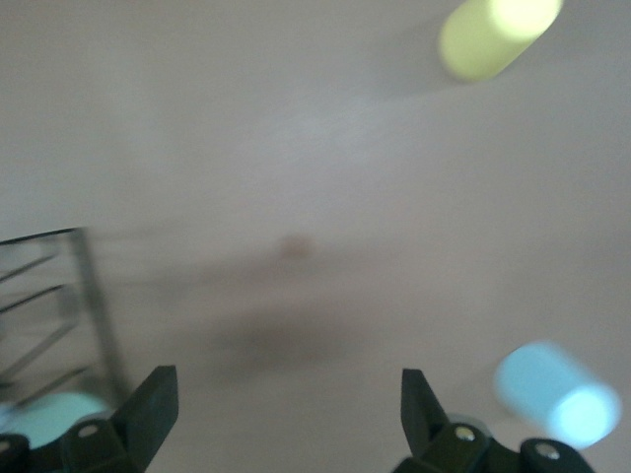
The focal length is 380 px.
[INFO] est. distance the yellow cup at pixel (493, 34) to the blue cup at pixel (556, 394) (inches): 12.6
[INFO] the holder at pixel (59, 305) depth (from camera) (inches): 15.1
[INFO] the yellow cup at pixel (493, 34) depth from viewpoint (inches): 12.0
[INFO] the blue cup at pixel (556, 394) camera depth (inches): 13.6
